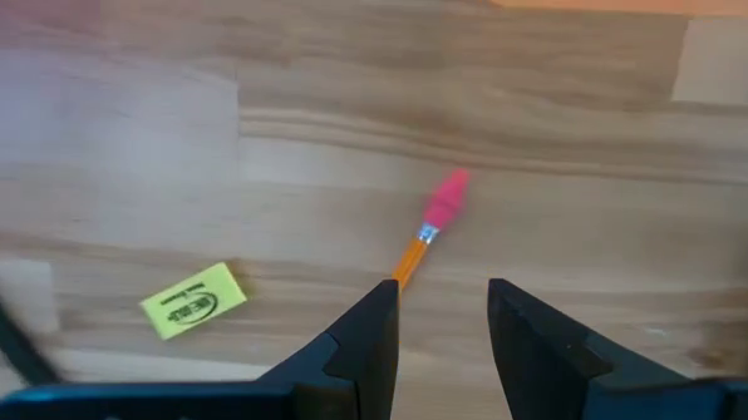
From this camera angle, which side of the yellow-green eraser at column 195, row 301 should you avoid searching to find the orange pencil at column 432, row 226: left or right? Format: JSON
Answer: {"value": "left"}
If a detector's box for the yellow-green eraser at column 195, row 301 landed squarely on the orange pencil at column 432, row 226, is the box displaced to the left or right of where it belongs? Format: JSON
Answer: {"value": "right"}
